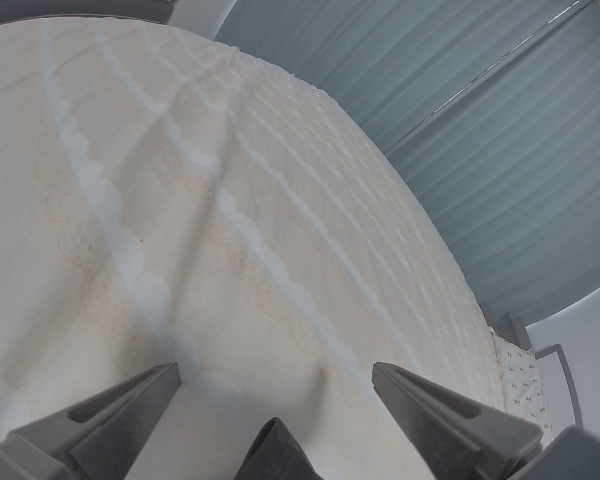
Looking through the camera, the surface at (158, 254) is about 0.09 metres away.
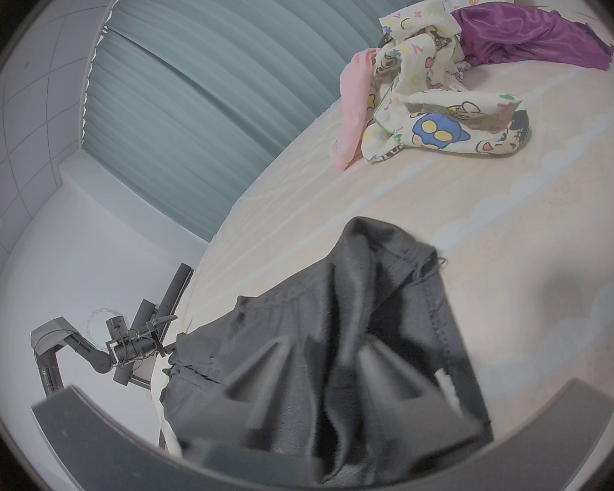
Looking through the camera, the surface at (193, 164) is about 1.59 metres away.
